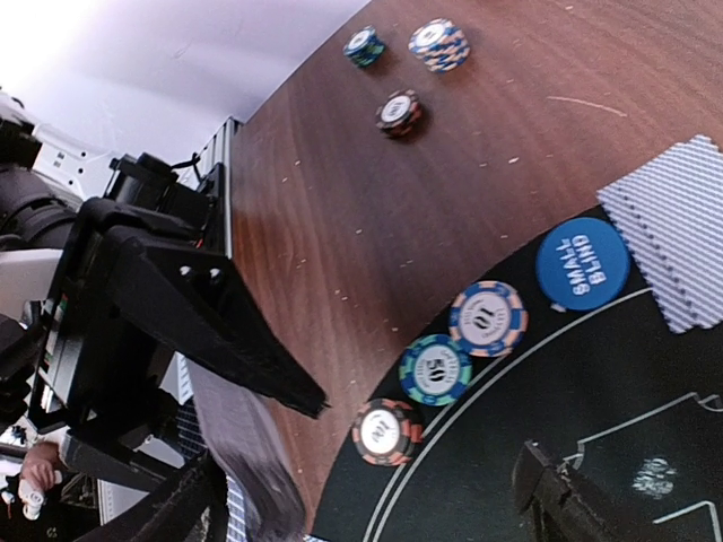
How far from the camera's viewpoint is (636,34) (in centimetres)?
18.2

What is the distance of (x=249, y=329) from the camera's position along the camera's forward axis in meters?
0.141

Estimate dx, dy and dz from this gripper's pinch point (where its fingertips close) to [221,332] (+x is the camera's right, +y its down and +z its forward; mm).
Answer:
(-45, -35, 17)

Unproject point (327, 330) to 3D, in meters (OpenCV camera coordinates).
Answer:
(-0.029, 0.046, 0.278)

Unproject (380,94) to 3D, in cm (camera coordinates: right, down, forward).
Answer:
(1.2, -16.3, 33.5)

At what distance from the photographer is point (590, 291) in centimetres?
16.4

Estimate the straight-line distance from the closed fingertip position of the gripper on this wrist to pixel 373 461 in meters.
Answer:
0.124

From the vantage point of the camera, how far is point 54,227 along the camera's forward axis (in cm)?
12.3

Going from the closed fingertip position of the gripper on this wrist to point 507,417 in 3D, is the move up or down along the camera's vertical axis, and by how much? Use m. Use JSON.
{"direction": "down", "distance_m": 0.020}

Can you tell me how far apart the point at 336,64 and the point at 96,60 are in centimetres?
39.3

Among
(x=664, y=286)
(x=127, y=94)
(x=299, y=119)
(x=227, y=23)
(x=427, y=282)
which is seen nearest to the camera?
(x=664, y=286)

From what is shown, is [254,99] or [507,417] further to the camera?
[254,99]

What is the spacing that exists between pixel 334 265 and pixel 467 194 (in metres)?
0.115

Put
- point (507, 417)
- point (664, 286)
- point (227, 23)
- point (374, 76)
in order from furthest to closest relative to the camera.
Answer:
point (227, 23), point (374, 76), point (507, 417), point (664, 286)

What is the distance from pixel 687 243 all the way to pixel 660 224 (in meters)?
0.017

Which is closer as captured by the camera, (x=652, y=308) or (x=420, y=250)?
(x=652, y=308)

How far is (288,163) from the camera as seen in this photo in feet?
1.301

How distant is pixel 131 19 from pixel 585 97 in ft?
1.920

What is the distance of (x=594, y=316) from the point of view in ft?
0.531

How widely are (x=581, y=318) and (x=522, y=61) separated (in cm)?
19.3

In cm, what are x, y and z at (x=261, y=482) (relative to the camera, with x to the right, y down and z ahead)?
(-2.5, 5.1, 7.9)

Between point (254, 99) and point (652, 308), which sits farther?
point (254, 99)

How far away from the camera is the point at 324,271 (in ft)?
0.985

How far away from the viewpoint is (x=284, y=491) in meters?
0.082

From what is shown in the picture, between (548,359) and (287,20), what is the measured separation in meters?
0.557

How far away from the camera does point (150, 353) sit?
14.6 centimetres

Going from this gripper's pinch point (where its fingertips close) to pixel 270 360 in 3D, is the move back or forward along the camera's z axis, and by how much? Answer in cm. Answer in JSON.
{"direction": "forward", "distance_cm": 2.8}
